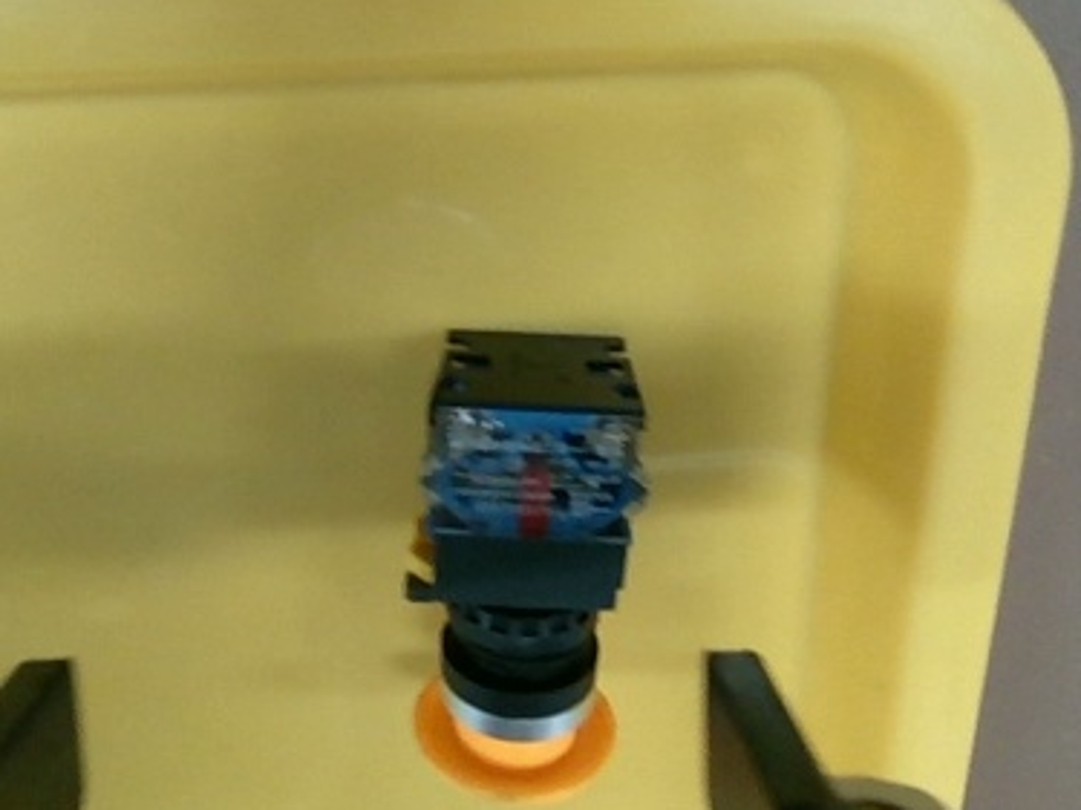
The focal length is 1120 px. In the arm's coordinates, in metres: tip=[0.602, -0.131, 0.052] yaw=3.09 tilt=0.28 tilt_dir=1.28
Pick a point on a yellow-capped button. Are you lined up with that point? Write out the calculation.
Yellow-capped button: at (523, 557)
Going straight down, the gripper lands at: (412, 552)
Offset right in the image ≈ 0.019 m
Offset up in the image ≈ 0.005 m
Image right, in the arm's axes = (cos(yaw), sin(yaw)) = (cos(3.09), sin(3.09)) = (-0.999, 0.052)
Image up, in the arm's axes = (-sin(yaw), cos(yaw)) = (-0.052, -0.999)
Move = offset right × image right + offset up × image up = 0.019 × (-0.999, 0.052) + 0.005 × (-0.052, -0.999) = (-0.019, -0.004) m
Target = tip + move = (0.602, -0.131) + (-0.019, -0.004) = (0.583, -0.135) m
Length of the move = √((-0.019)² + (-0.004)²) = 0.019 m
Lined up (within 0.02 m)? 0.019 < 0.02, so yes
